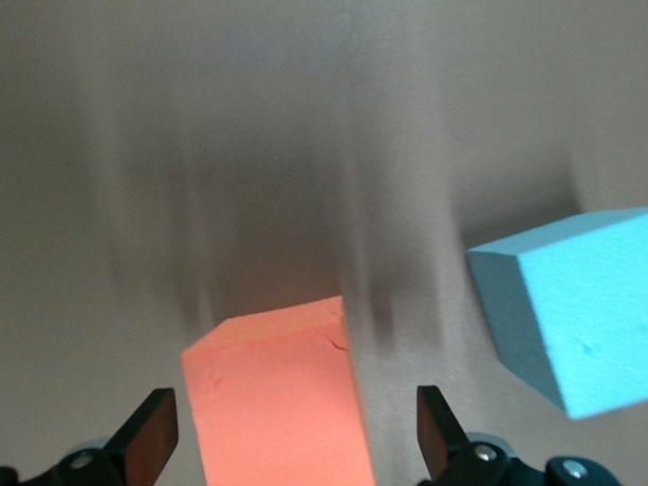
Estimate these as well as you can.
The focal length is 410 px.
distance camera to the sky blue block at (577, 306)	13.5 cm
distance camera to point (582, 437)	19.3 cm
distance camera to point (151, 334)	20.3 cm
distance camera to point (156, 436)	13.2 cm
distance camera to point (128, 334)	20.4 cm
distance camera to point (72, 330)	20.5 cm
